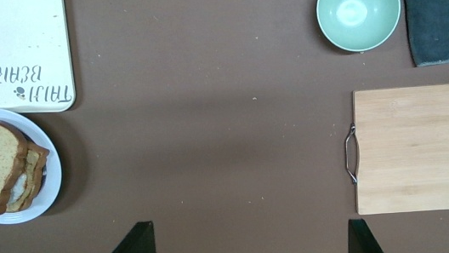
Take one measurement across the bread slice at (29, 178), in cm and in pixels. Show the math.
Physical size ~ 12.0 cm
Edge pixels: (18, 210), (41, 146)
Size in the image = sqrt((41 - 18)**2 + (210 - 146)**2) = 68 px
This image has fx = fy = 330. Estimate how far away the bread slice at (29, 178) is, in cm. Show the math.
Depth = focal length * physical size / size in the image = 330 * 12.0 / 68 = 58.2 cm
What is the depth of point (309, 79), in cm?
59.4
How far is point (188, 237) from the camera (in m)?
0.65
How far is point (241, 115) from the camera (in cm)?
60.7
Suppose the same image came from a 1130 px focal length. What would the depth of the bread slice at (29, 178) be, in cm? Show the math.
Depth = focal length * physical size / size in the image = 1130 * 12.0 / 68 = 199.4 cm
